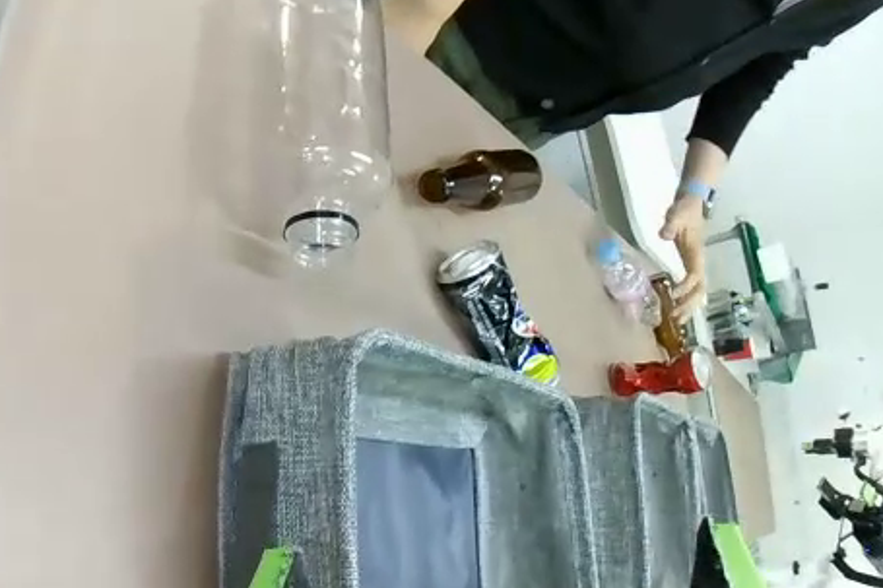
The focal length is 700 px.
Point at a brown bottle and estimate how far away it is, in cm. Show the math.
Pixel: (488, 179)
Edges: (479, 152), (479, 208)
Apparent size = 208 − 152 = 56 px
Actual size ≈ 4.9 cm
Depth = focal length × actual size / apparent size = 700 × 4.9 / 56 = 61.3 cm
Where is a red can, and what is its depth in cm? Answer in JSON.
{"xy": [686, 375], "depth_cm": 78.5}
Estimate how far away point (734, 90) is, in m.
0.882
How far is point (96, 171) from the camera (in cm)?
31.8
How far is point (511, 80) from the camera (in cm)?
80.4
